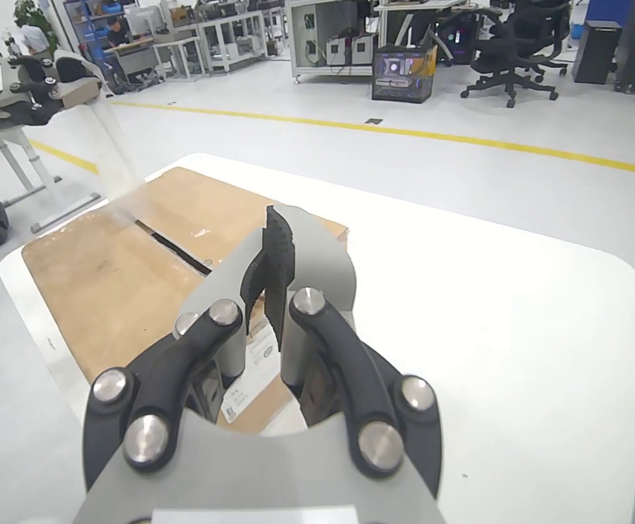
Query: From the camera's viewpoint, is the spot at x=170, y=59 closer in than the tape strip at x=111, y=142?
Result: nope
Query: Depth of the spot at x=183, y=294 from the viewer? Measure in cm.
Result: approx. 24.8cm
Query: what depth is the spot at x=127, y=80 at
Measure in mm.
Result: approx. 4256mm
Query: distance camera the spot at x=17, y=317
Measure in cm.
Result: approx. 121.2cm
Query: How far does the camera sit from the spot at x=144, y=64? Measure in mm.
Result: approx. 4413mm
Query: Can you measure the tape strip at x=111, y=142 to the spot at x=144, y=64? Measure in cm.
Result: approx. 578.5cm
